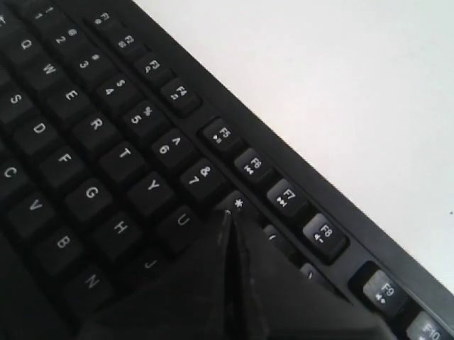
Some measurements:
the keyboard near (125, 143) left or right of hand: Left
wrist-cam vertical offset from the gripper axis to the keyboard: 3 centimeters up
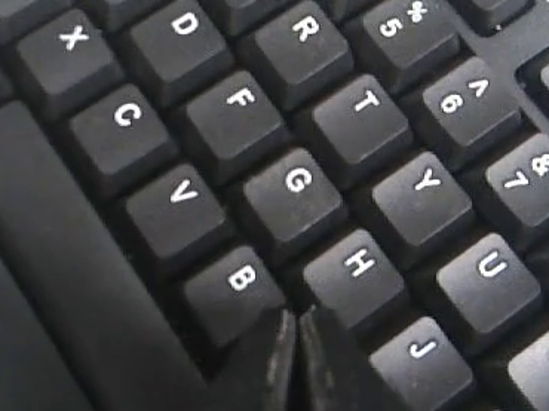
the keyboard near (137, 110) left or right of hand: Left
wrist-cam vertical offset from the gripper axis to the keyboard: 4 centimeters up
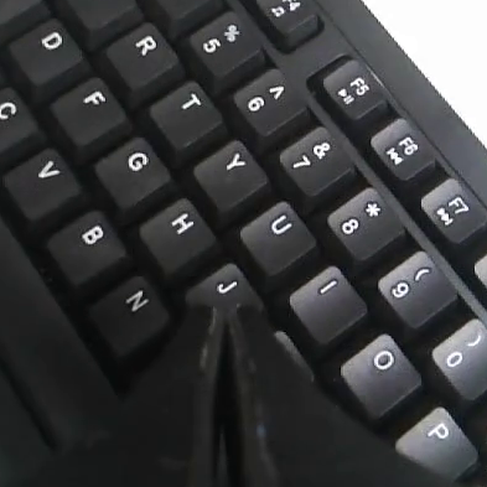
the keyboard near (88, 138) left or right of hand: Left
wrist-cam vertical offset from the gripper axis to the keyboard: 4 centimeters up
